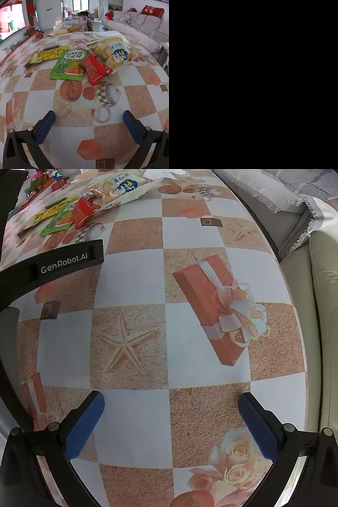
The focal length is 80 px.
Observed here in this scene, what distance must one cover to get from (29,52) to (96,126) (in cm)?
39.5

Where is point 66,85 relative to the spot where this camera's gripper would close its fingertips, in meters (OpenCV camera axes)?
(-0.041, -0.040, 0.023)

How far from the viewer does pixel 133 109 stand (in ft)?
0.369

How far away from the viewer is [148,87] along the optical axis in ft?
0.451

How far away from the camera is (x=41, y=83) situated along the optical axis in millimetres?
159

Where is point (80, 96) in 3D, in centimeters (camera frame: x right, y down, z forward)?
(-0.7, 2.1, 13.4)

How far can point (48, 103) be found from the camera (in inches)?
5.08

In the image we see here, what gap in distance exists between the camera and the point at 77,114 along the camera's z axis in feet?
0.376

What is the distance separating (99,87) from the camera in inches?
5.67

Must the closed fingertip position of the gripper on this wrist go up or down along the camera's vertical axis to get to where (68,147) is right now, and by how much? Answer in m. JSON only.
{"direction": "down", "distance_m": 0.045}

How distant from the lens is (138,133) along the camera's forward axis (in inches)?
2.16

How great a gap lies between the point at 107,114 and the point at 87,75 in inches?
3.43

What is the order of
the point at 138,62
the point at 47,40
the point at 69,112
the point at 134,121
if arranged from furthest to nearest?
1. the point at 47,40
2. the point at 138,62
3. the point at 69,112
4. the point at 134,121

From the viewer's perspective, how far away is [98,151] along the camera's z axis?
7.9 cm

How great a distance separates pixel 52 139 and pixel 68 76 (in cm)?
12.1

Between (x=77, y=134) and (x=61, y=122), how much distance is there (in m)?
0.030

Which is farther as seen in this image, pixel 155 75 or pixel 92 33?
pixel 92 33

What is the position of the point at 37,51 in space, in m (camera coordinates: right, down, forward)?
(-0.196, -0.137, 0.271)

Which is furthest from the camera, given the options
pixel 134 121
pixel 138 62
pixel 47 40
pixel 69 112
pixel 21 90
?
pixel 47 40

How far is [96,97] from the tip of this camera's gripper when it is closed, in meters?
0.024

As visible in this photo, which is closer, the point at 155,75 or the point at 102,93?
the point at 102,93

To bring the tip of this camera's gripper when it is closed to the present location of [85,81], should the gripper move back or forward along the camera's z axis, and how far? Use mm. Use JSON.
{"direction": "forward", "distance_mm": 26}

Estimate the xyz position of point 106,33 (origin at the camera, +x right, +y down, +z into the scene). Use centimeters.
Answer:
(8.7, -21.6, 27.5)

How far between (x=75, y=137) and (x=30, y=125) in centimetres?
8.3

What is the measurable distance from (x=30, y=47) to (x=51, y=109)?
15.52 inches

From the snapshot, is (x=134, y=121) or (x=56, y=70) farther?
(x=56, y=70)

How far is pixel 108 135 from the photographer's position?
9.2 centimetres
